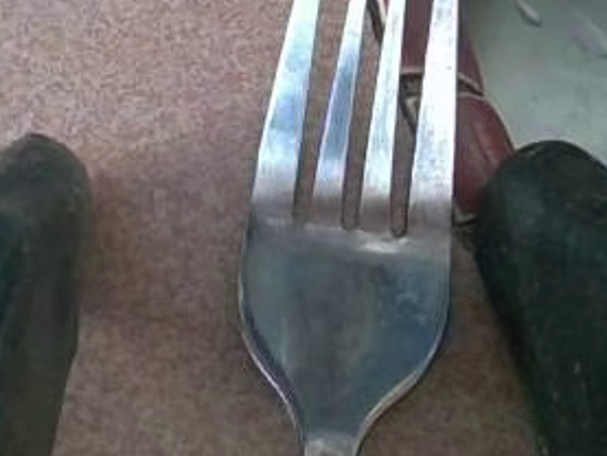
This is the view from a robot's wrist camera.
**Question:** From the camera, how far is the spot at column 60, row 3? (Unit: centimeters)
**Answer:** 11.0 centimeters.

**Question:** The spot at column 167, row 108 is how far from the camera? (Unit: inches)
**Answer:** 4.2 inches.

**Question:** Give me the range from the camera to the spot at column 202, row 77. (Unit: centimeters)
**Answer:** 10.7 centimeters.

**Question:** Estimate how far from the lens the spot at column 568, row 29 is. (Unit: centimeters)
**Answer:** 30.8 centimeters.

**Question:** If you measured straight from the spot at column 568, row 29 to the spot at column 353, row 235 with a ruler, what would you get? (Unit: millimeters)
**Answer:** 237 millimeters.

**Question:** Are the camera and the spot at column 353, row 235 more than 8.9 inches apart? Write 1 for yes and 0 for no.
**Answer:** 0

